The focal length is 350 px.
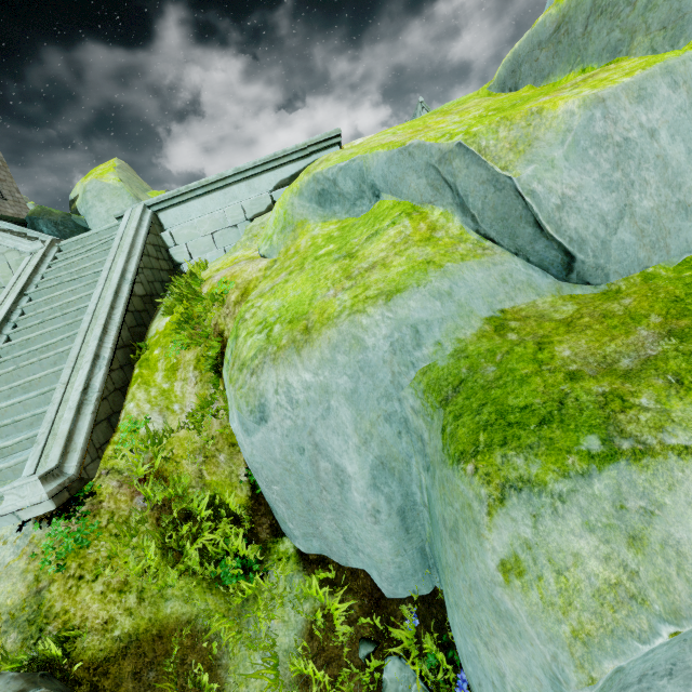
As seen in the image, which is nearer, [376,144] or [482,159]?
[482,159]

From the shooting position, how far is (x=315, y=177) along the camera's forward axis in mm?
6242

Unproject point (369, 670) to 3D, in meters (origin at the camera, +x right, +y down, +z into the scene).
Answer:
(0.22, 3.14, 3.35)

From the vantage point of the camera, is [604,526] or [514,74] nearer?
[604,526]

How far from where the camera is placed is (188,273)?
669 centimetres

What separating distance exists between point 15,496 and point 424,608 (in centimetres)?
475

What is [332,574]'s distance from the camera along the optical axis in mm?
3840

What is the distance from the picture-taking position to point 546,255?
3.32 metres

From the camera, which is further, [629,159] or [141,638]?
[141,638]

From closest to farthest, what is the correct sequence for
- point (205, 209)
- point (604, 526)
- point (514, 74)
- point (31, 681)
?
point (604, 526), point (31, 681), point (514, 74), point (205, 209)

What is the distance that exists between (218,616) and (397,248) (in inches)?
178

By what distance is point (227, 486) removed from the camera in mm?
4738

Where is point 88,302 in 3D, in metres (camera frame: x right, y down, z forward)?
(-5.01, -0.85, 6.73)

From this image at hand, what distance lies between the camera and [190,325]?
604 centimetres

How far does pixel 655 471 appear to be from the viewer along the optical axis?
6.80 feet

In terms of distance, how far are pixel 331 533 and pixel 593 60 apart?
6.68 m

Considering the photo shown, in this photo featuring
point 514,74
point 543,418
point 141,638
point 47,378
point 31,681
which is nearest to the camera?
point 543,418

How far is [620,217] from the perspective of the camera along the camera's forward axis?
3096mm

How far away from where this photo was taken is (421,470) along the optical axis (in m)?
3.37

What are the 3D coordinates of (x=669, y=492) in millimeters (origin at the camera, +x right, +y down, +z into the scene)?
(1890, 855, 2020)

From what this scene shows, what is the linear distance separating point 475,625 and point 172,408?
485 cm

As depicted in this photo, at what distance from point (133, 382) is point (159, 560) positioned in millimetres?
2951

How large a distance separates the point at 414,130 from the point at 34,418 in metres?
7.65
